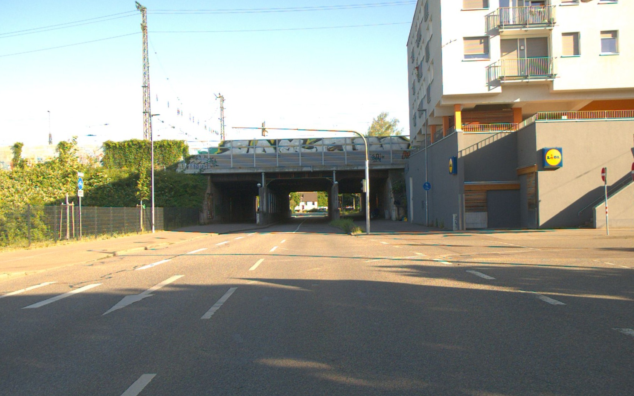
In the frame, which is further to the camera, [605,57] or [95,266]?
[605,57]

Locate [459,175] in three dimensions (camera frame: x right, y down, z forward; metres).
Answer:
(8.36, -1.25, 35.60)

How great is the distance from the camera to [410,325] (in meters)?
7.78

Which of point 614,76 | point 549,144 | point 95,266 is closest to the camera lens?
point 95,266

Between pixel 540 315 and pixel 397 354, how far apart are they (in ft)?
10.0

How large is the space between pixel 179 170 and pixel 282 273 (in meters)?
54.9

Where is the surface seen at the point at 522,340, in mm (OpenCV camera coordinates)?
(2391, 1577, 7030)

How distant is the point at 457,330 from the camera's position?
759cm

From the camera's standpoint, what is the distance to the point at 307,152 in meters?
66.8

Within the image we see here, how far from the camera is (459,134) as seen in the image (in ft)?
117

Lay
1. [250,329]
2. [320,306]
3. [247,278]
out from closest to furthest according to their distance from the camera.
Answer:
[250,329], [320,306], [247,278]

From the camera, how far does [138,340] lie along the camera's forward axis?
7.32 m

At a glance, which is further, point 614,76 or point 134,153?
point 134,153

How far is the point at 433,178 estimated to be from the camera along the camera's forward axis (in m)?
43.0

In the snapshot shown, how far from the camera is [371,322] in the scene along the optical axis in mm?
8032

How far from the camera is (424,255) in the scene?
1817cm

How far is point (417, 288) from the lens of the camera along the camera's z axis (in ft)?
36.5

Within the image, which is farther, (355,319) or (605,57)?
(605,57)

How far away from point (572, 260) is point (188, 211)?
43822mm

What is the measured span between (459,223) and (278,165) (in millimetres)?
33938

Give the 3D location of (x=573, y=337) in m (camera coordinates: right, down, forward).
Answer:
(3.02, 1.57, 7.12)

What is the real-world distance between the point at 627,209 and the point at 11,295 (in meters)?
28.2

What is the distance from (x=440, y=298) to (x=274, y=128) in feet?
89.9
